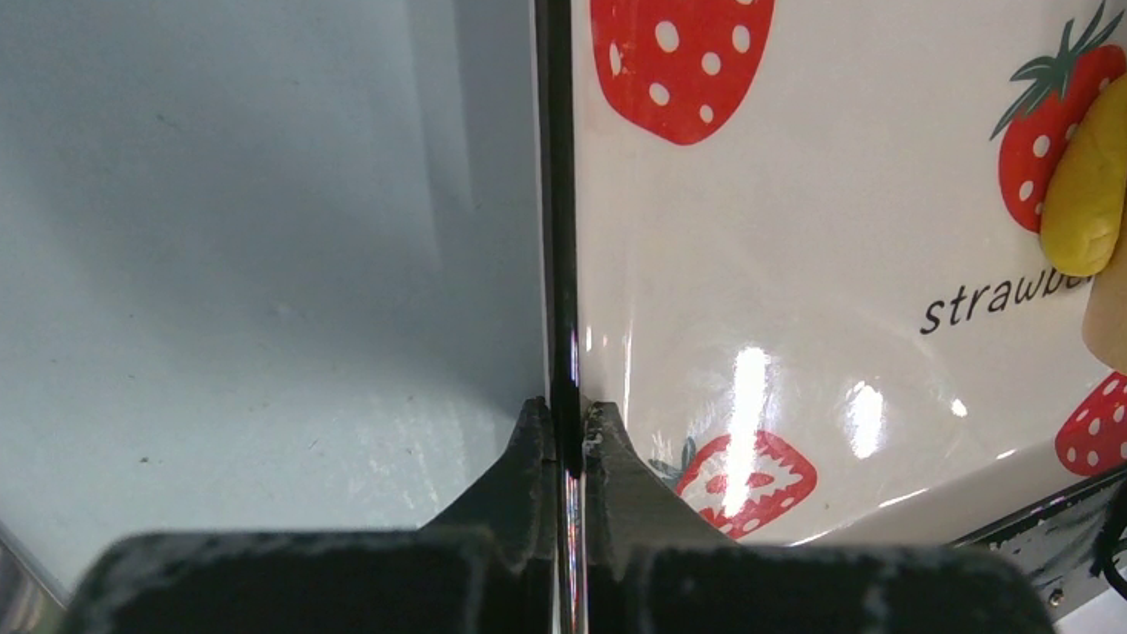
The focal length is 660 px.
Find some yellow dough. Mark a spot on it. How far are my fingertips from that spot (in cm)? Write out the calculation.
Where the fingertips would meet: at (576, 418), depth ~ 14.9 cm
Yellow dough: at (1087, 183), depth ~ 17.7 cm
Forward = object depth - fingertip depth = 17.7 - 14.9 = 2.8 cm
Right of the fingertips ~ 13.9 cm
Down from the fingertips ~ -6.0 cm
Total distance = sqrt(forward**2 + right**2 + down**2) = sqrt(2.8**2 + 13.9**2 + (-6.0)**2) = 15.4 cm
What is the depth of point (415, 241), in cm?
11.5
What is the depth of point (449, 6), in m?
0.100
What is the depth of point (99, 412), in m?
0.109
